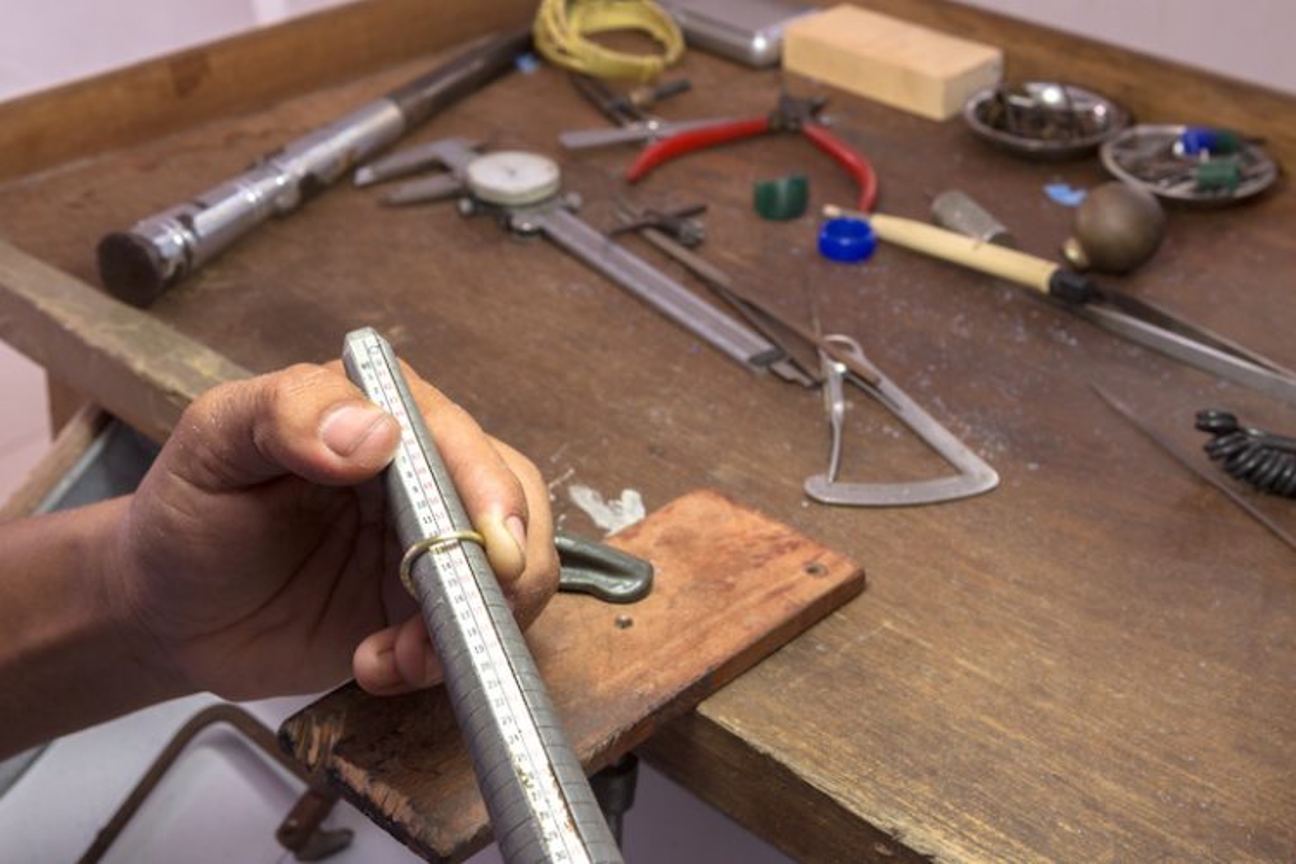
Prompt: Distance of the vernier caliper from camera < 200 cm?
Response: Yes

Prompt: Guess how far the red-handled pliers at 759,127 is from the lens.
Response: 111.0 cm

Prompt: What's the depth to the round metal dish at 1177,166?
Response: 105.7 cm

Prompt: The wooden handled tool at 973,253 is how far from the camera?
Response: 98.8 cm

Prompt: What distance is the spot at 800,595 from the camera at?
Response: 80.1 cm

